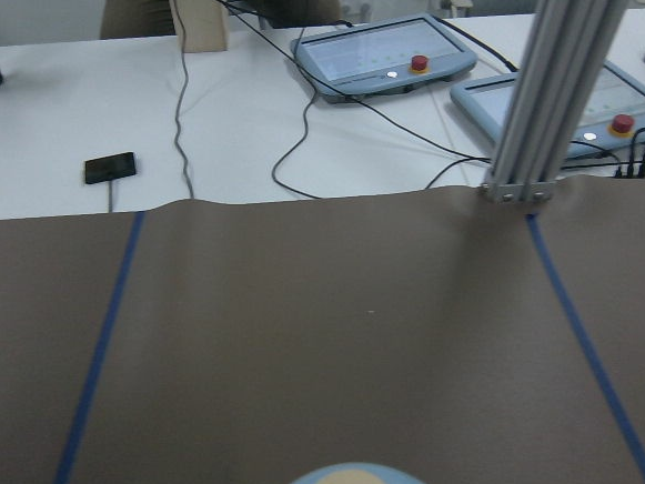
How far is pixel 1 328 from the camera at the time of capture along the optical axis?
18.08 inches

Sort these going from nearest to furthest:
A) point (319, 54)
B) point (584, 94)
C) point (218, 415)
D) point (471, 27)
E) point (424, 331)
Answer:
point (218, 415) < point (424, 331) < point (584, 94) < point (319, 54) < point (471, 27)

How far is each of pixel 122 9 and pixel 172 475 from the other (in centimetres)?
100.1

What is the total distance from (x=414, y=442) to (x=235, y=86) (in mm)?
703

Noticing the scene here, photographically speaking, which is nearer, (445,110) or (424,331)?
(424,331)

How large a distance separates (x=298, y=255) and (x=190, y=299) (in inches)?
4.33

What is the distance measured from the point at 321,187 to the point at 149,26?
0.615 metres

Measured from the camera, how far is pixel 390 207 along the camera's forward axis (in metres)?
0.549

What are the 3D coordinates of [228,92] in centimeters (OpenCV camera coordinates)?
(-16.1, -25.5, 88.3)

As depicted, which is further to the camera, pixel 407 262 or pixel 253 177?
pixel 253 177

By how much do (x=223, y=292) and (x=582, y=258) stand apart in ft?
1.110

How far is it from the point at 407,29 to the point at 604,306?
28.40 inches

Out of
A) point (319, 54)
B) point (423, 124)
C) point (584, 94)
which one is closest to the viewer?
point (584, 94)

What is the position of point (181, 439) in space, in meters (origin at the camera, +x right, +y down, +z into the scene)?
(-0.105, 0.146, 0.379)

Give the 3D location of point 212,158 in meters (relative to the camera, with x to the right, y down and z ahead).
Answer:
(-0.162, -0.123, 0.758)

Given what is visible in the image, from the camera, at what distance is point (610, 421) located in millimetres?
377

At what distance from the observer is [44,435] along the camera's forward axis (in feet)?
1.263

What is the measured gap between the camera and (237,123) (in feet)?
2.690

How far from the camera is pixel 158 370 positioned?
0.421 metres

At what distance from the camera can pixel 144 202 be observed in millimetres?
666

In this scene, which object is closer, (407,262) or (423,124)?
(407,262)

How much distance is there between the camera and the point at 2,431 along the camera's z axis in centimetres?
38.9

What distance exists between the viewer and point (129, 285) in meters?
0.487
